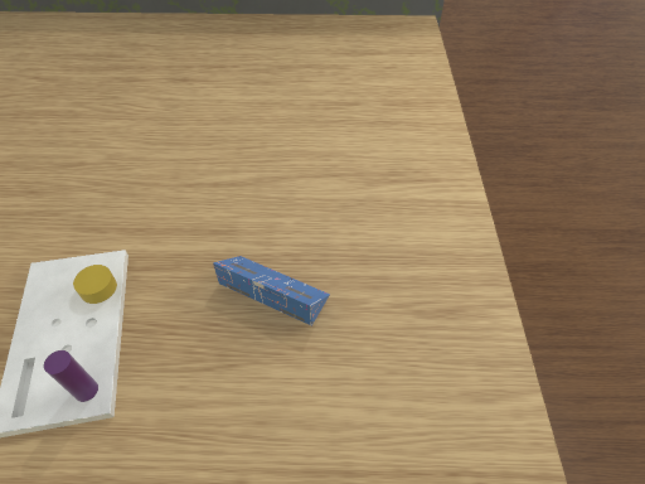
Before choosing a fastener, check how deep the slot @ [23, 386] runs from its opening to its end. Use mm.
9
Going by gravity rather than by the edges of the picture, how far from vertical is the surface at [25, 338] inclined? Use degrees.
90
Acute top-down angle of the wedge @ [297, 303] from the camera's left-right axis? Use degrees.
27
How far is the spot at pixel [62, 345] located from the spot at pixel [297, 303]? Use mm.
230
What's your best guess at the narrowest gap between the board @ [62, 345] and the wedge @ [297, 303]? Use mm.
99
